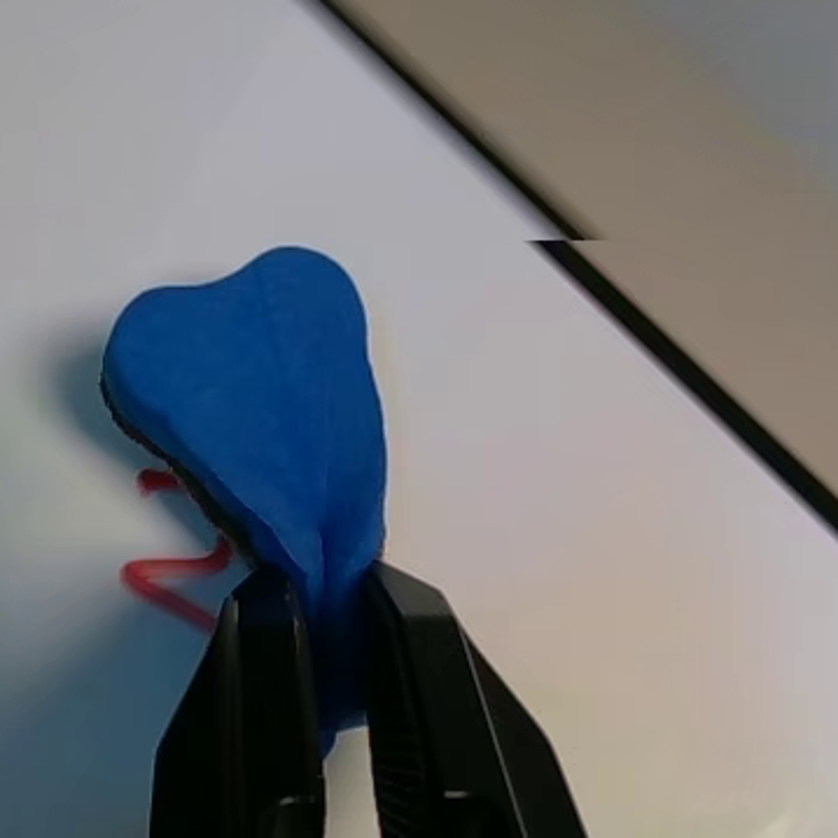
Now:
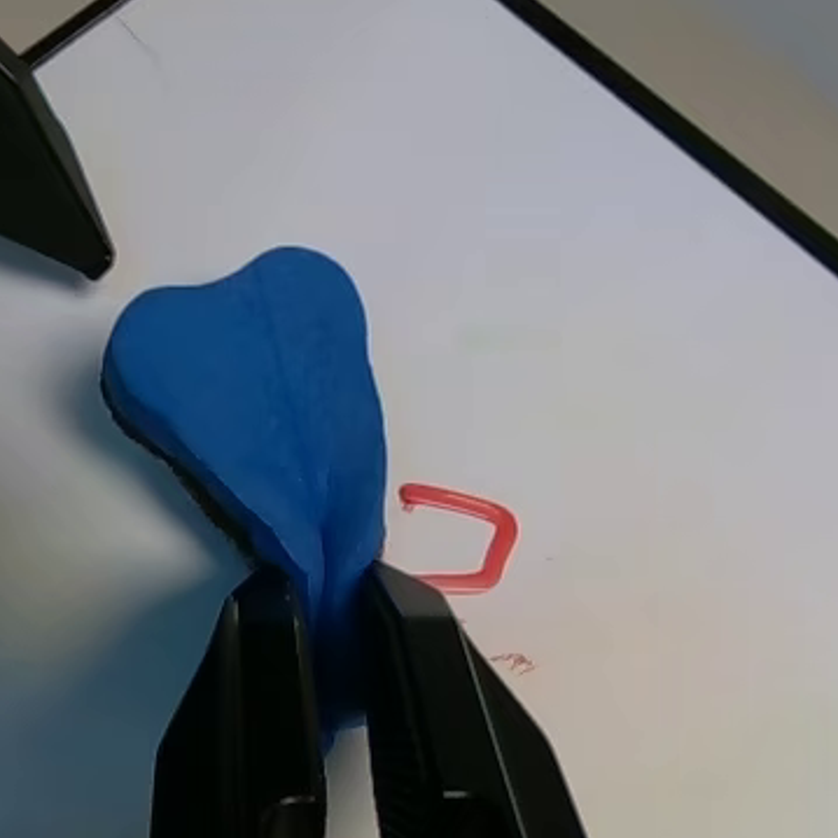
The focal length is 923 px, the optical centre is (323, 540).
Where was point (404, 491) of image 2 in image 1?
hidden
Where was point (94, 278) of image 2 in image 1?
out of view
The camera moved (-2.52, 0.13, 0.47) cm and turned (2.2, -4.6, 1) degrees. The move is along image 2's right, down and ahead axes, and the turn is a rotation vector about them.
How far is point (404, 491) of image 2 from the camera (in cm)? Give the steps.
Match in image 1: hidden, so can't triangulate
Depth by eye ≈ 18.4 cm
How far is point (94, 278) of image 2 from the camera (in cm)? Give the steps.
Match in image 1: out of view, so can't triangulate
Depth by eye ≈ 20.1 cm
